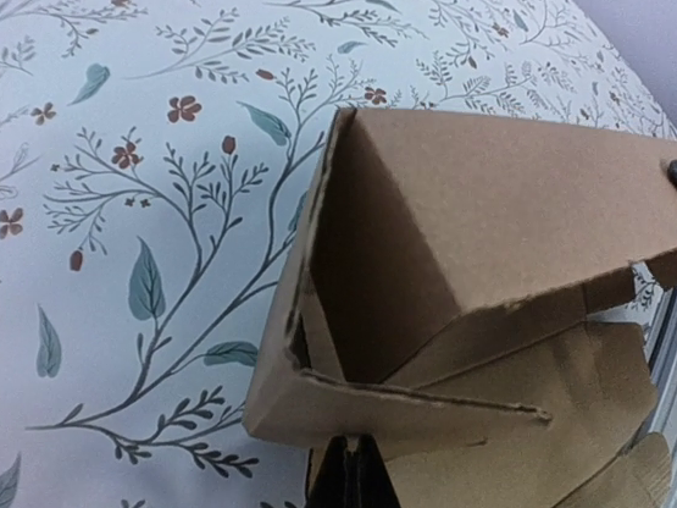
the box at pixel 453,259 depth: 0.064 metres
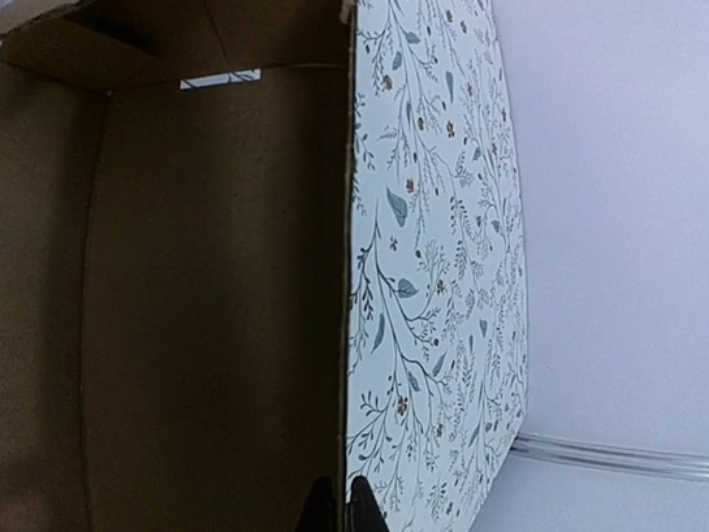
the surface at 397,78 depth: 0.309 metres
